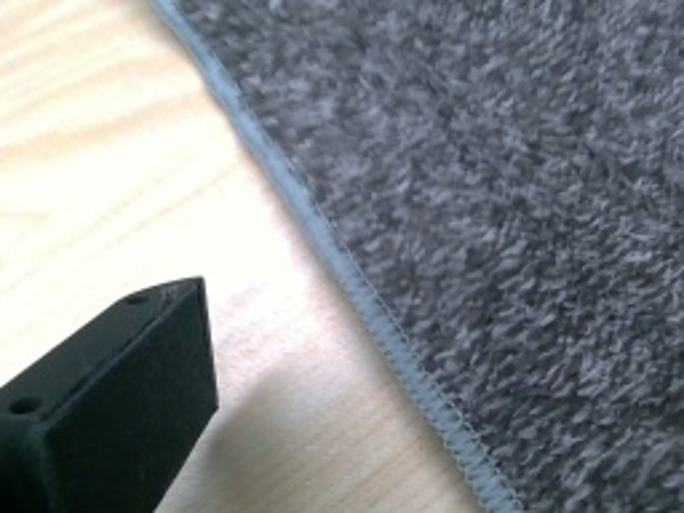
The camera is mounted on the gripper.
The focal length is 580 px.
> What's the z-distance of point <150, 30> from the camera?
6 inches.
> depth of point <415, 284>
4 inches.
> Next, the distance between point <14, 225> and point <396, 287>.
3 inches.
